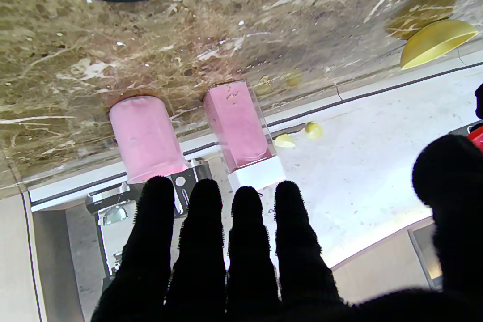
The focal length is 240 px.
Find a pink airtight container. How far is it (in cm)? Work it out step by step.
Position in the image: (150, 152)
Endpoints: (118, 145), (173, 129)
Apparent span = √((173 - 118)² + (145 - 129)²) = 57 px
Physical span ≈ 5.5 cm
Distance = focal length × physical span / apparent span = 240 × 5.5 / 57 = 23.2 cm
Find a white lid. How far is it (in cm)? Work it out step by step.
Position in the image: (260, 175)
Endpoints: (252, 164), (260, 188)
Apparent span = √((260 - 252)² + (188 - 164)²) = 25 px
Physical span ≈ 3.1 cm
Distance = focal length × physical span / apparent span = 240 × 3.1 / 25 = 29.8 cm
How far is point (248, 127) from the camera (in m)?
0.297
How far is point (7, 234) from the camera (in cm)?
44.0
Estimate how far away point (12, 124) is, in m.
0.211
